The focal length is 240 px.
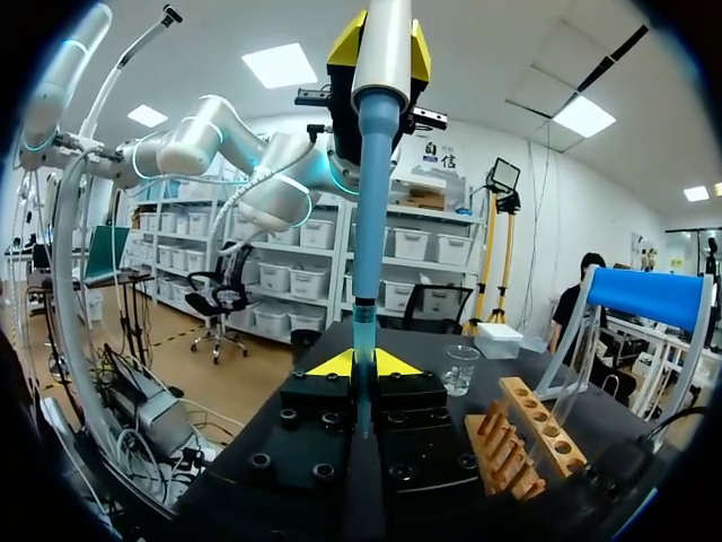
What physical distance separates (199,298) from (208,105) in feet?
5.37

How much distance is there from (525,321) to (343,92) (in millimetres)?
2858

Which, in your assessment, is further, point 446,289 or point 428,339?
point 446,289

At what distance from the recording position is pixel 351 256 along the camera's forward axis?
6.257 ft

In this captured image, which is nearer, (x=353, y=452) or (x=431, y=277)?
(x=353, y=452)

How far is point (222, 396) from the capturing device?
1.13 m

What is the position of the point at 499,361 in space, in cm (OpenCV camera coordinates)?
(34.3, 25.0, 50.5)

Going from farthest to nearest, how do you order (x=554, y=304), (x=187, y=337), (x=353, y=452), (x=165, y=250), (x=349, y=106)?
(x=165, y=250) > (x=554, y=304) > (x=187, y=337) > (x=353, y=452) > (x=349, y=106)

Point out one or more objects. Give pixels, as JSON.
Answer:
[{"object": "glass beaker", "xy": [459, 370]}, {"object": "wooden test tube rack", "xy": [543, 428]}]

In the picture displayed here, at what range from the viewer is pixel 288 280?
1.99 m

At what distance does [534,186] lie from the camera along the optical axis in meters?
2.17

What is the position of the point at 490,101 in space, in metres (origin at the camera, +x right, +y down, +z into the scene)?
(1.239, -1.625, 1.714)

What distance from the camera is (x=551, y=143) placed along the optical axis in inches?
79.37

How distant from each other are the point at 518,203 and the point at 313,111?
248.5cm

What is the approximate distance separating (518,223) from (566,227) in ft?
2.64

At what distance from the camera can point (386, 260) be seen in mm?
1882

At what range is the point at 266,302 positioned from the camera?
7.527ft

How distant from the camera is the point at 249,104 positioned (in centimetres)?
219.5
